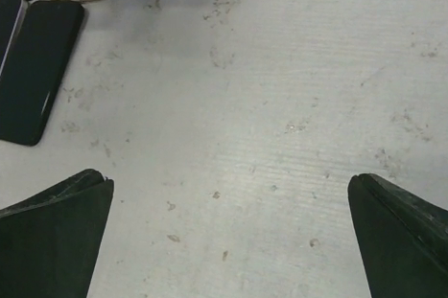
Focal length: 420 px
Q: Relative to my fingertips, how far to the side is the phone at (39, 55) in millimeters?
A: Left 187 mm.
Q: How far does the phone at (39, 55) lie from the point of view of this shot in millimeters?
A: 402 mm.
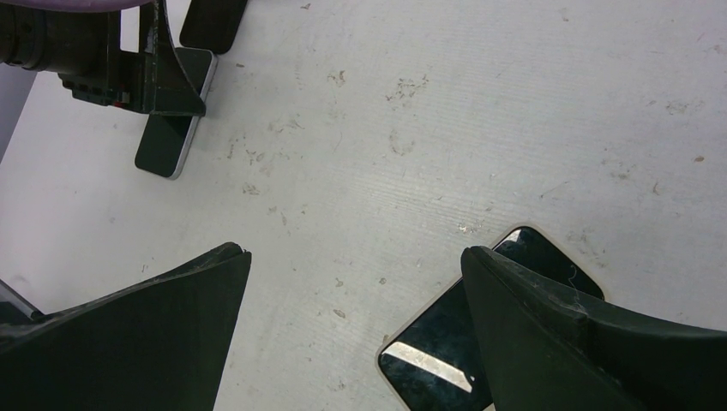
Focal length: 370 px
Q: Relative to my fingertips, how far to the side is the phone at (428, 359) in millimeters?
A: Right 51 mm.
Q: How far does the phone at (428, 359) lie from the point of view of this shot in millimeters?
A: 264 mm.
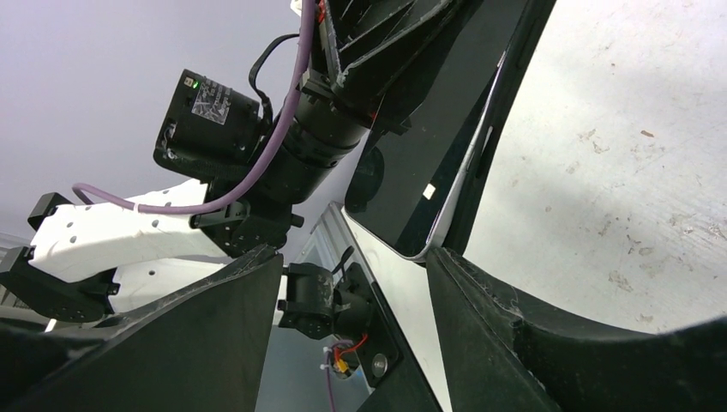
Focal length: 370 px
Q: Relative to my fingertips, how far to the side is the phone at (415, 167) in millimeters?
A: Right 27 mm.
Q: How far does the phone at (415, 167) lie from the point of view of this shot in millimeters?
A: 161 mm.
